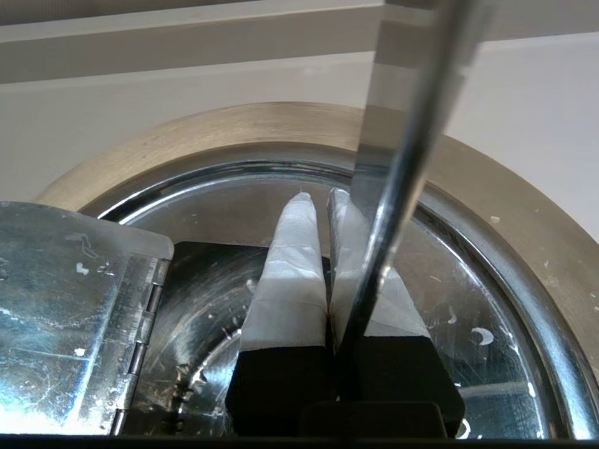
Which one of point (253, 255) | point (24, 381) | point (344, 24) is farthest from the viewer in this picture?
point (344, 24)

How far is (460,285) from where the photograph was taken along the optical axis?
0.551ft

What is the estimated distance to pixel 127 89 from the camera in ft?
0.794

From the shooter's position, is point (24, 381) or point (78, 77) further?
point (78, 77)

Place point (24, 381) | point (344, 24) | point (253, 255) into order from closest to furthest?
point (24, 381)
point (253, 255)
point (344, 24)

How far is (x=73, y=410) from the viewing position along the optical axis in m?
0.130

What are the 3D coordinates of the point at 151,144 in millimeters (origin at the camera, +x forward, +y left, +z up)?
(211, 78, 42)

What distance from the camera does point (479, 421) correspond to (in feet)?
0.473

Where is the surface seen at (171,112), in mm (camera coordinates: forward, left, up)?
(231, 74, 64)

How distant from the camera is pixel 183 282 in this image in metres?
0.164

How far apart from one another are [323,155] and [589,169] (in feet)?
0.405

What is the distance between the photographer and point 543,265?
16.5 centimetres

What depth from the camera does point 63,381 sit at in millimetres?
132

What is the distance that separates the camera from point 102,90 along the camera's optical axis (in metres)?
0.243

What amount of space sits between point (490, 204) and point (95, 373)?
17.1 cm

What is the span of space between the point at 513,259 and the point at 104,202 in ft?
0.607

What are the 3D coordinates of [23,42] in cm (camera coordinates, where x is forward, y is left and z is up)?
(23.4, 16.4, 10.8)

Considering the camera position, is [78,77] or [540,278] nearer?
[540,278]

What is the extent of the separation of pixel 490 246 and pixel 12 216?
0.189 metres

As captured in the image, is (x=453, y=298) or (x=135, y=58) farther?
(x=135, y=58)

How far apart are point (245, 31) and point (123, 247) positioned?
14.5cm

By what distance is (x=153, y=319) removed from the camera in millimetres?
156

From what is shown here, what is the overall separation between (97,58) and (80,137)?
0.176 ft
